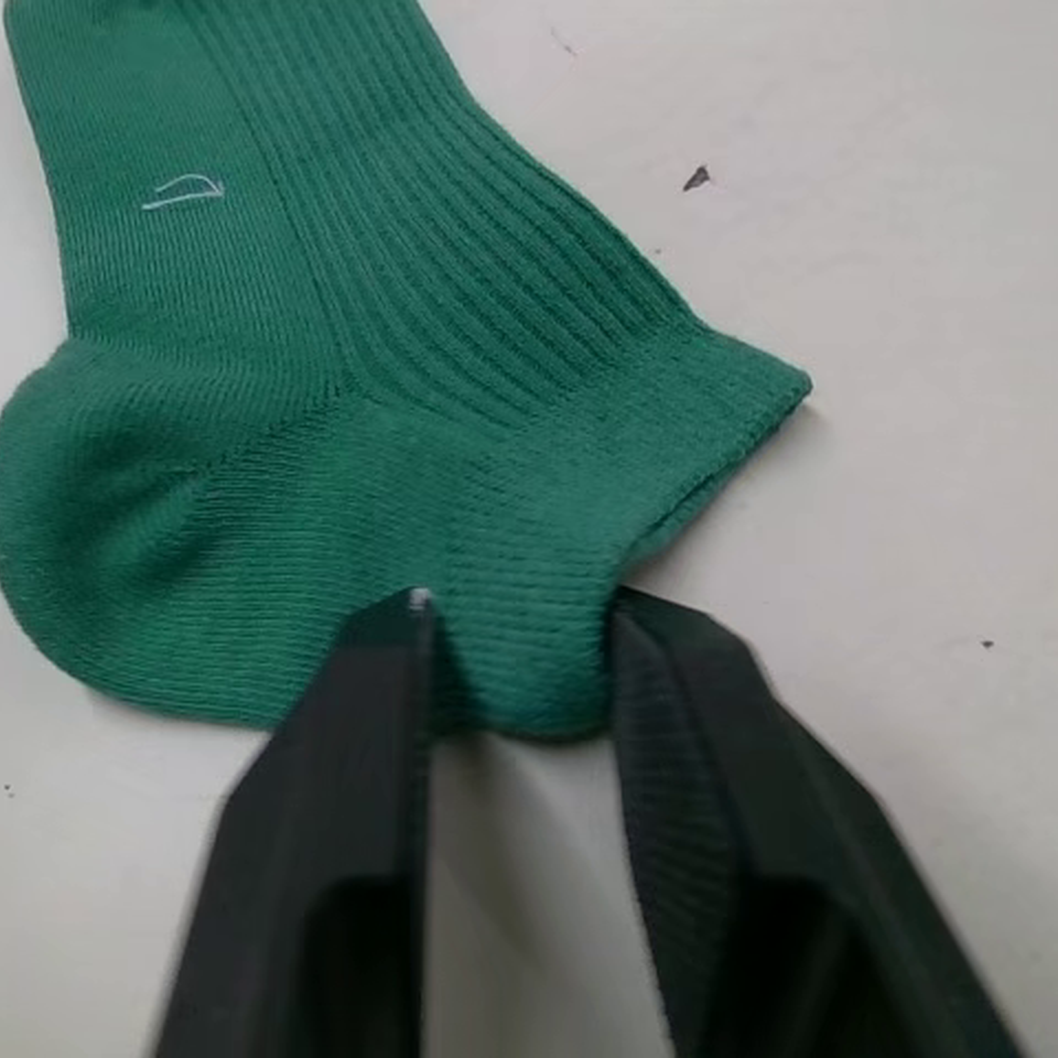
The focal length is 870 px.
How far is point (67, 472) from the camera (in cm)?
11.0
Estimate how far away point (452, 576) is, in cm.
10.0
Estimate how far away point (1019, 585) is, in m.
0.103
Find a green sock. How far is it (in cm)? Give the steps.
Pixel: (364, 364)
Opposite edges: (58, 352), (807, 381)
Size in pixels = √((807 - 58)² + (381 - 352)²) = 750 px
True size ≈ 10.6 cm
Depth = focal length × true size / size in pixels = 870 × 10.6 / 750 = 12.3 cm
